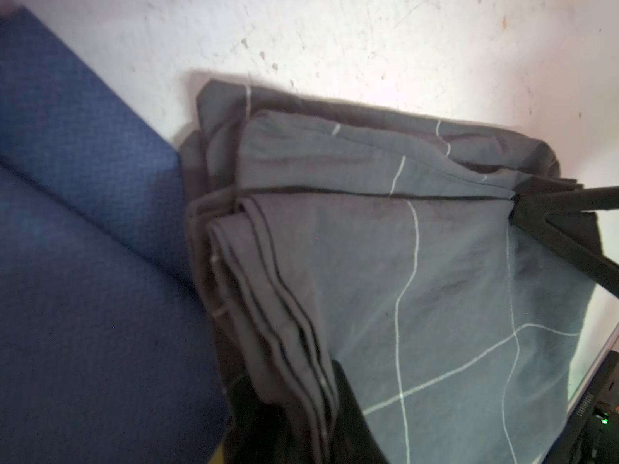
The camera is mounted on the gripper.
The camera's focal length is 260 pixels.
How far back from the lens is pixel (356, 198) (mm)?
97 millimeters.

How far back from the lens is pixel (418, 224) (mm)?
108 millimeters.

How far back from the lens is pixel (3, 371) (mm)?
62 millimeters.

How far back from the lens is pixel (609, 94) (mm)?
237 millimeters.

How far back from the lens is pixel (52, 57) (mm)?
60 millimeters.

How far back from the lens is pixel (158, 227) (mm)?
76 millimeters.

